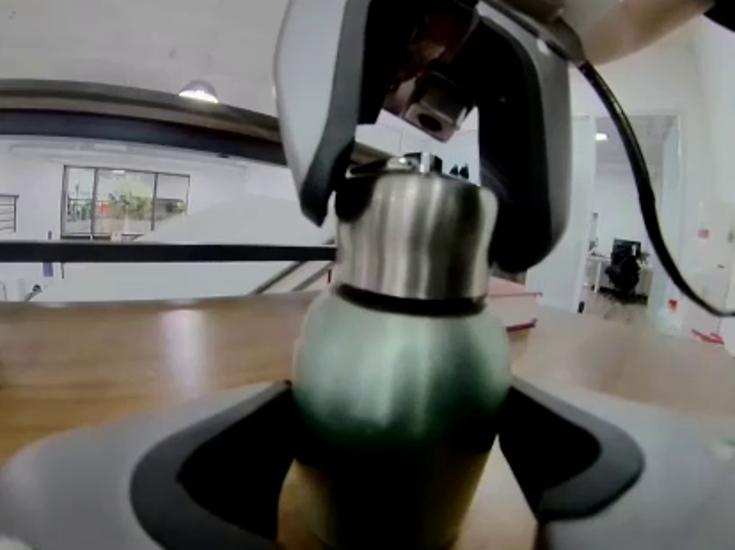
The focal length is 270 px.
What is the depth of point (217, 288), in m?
1.56
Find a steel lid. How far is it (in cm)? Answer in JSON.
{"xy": [416, 227], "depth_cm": 7.6}
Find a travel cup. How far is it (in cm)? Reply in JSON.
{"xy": [402, 371], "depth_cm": 7.5}
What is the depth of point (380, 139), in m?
3.80
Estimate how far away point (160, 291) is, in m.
1.27
